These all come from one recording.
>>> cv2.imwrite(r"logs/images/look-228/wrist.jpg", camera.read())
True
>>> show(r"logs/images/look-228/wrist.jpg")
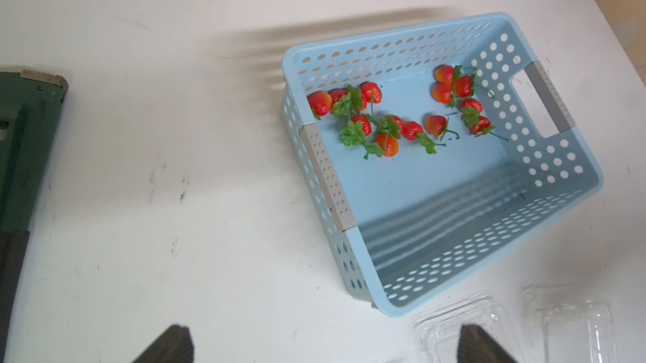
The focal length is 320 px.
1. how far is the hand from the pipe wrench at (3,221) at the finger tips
26.3 centimetres
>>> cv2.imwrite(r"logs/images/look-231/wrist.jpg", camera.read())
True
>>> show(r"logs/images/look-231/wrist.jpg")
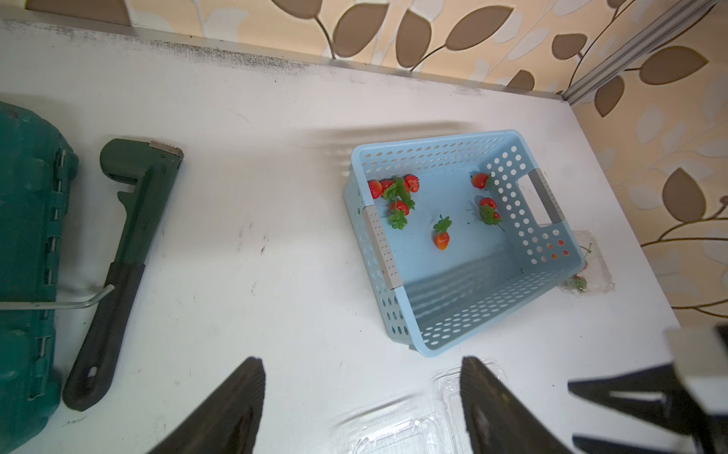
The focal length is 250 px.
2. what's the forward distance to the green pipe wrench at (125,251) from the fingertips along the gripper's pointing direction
13.3 centimetres
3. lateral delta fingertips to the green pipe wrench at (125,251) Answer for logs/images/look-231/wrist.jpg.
21.6 centimetres left
